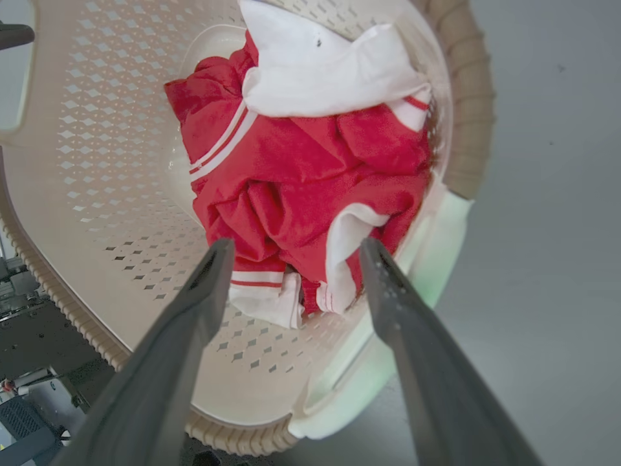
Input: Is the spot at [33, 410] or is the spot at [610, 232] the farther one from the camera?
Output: Probably the spot at [33, 410].
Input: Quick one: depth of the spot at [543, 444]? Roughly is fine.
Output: Roughly 25 centimetres from the viewpoint.
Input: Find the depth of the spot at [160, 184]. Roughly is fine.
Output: That's 33 centimetres.
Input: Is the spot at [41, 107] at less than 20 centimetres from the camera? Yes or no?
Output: no
